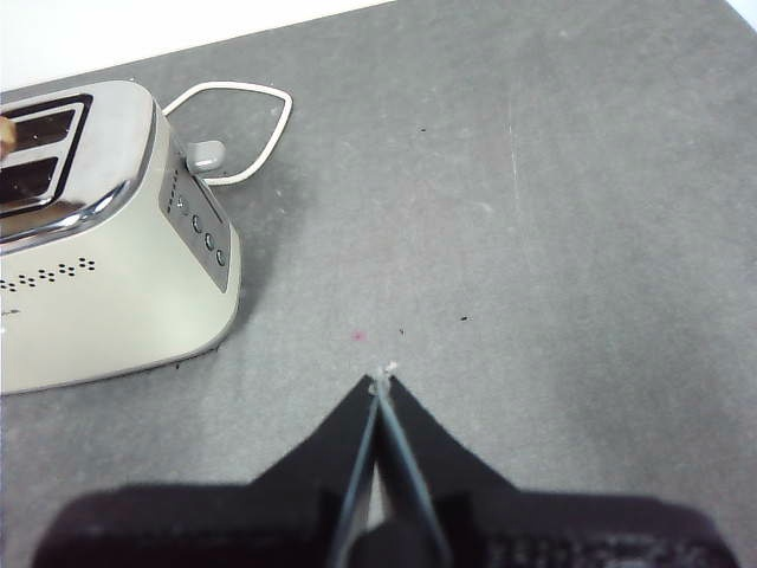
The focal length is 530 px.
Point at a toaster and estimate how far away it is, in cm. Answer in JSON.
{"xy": [120, 245], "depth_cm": 33.8}
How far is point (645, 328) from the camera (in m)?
0.406
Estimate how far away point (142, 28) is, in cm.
73.3
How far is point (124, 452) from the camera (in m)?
0.420
